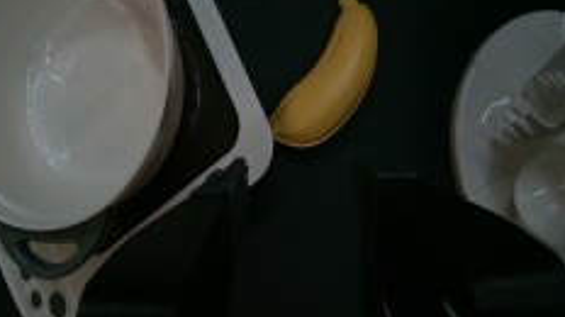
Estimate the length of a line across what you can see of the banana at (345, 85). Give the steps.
True span: about 3.1 cm
Endpoints: (316, 68), (362, 95)
Span in pixels = sqrt((362 - 316)^2 + (95 - 68)^2) = 53 px
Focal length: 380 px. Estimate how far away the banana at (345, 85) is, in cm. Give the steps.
Depth = focal length * true span / span in pixels = 380 * 3.1 / 53 = 22.2 cm
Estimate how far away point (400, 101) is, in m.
0.258
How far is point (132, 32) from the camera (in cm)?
23.9
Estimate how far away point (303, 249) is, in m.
0.250
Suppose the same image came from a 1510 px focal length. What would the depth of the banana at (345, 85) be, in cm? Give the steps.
Depth = focal length * true span / span in pixels = 1510 * 3.1 / 53 = 88.3 cm
